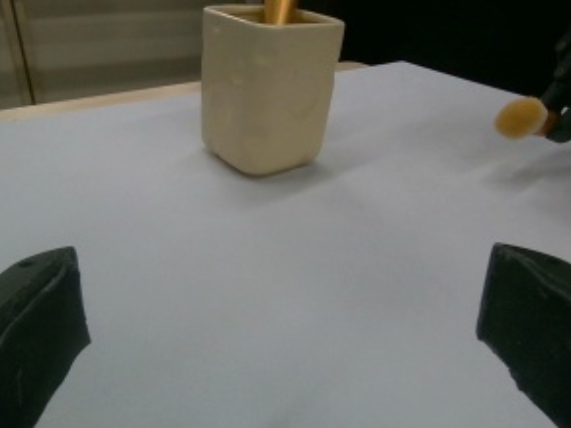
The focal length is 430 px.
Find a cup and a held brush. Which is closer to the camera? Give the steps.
Cup: pixel (270, 88), depth: about 28.2 cm
Held brush: pixel (523, 118), depth: about 32.8 cm
Comparison: 28.2 < 32.8
Closer to the camera: cup
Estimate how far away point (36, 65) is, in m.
1.359
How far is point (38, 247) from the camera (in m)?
0.242
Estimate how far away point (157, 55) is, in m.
1.615
